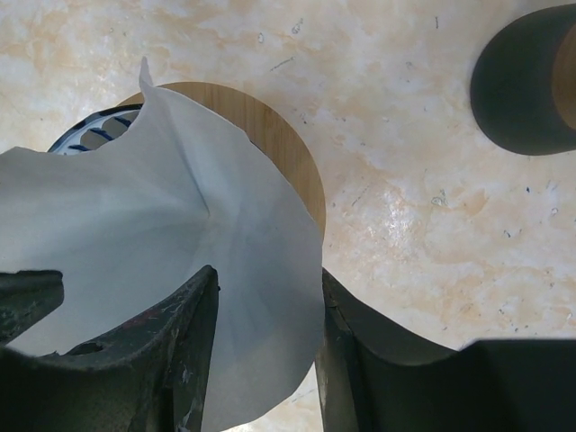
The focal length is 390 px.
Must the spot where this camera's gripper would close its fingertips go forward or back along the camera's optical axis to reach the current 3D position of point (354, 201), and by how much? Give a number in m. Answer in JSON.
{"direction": "forward", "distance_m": 0.136}

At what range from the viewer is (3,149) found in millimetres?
279

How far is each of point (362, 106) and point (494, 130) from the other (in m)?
0.087

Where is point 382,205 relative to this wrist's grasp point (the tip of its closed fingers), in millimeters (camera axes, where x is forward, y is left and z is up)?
(136, -78, 29)

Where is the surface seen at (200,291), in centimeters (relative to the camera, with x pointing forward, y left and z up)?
(11.3, 2.6, -2.2)

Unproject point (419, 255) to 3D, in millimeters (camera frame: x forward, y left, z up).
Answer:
(292, -98, -29)

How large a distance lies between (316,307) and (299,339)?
0.012 meters

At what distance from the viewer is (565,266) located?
293 mm

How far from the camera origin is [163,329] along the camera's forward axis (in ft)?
0.272

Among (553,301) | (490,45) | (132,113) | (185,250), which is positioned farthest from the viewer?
(553,301)

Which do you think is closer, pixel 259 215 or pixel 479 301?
pixel 259 215

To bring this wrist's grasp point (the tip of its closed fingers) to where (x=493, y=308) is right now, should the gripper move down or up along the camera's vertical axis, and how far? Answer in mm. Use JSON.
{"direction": "down", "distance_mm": 49}

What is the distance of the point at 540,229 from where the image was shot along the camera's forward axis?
11.31 inches

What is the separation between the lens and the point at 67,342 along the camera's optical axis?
0.126 meters

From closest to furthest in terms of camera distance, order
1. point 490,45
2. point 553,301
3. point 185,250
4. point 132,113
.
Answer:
point 132,113, point 185,250, point 490,45, point 553,301

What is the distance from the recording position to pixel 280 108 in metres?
0.271

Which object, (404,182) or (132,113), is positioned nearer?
(132,113)

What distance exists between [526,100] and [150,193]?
0.209m

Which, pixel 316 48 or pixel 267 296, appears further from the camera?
pixel 316 48

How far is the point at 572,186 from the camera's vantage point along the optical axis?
280 mm

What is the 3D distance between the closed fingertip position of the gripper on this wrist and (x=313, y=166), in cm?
5.3

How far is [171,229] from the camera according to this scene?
131mm

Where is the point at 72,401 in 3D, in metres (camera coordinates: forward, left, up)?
(0.045, 0.026, -0.022)

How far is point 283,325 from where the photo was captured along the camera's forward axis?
0.388 ft

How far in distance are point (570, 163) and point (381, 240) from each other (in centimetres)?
14.1

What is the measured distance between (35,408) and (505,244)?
1.025ft

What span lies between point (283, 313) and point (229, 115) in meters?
0.091
